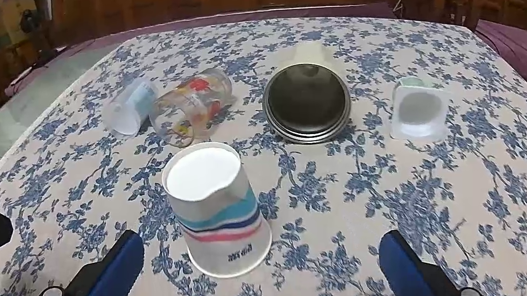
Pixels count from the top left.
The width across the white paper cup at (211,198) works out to 5.3 cm.
